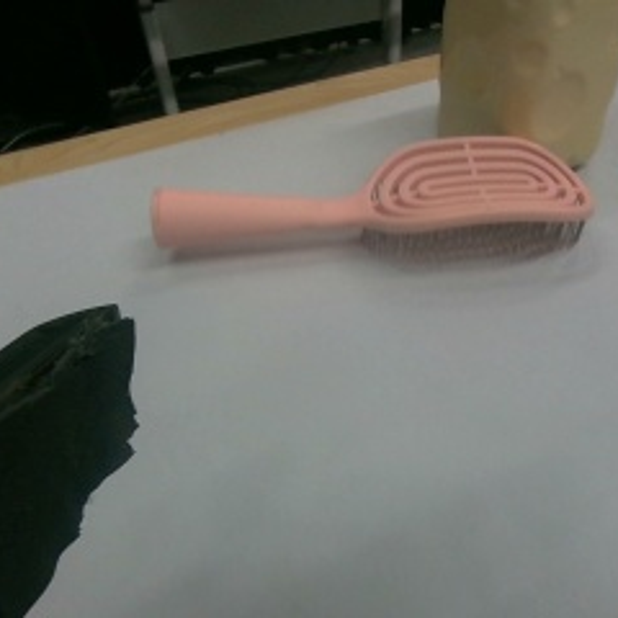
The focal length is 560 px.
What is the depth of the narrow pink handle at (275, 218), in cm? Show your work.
Actual size ≈ 9.8 cm
Edges: (153, 218), (354, 218)
Apparent size = 354 - 153 = 201 px
Distance from the camera = focal length * actual size / apparent size = 560 * 9.8 / 201 = 27.3 cm
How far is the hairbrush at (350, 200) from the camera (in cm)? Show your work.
Actual size ≈ 21.5 cm
Edges: (152, 207), (587, 193)
Apparent size = sqrt((587 - 152)^2 + (207 - 193)^2) = 435 px
Distance from the camera = focal length * actual size / apparent size = 560 * 21.5 / 435 = 27.7 cm
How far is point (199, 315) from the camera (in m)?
0.27
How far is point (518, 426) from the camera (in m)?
0.21
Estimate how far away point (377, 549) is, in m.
0.18
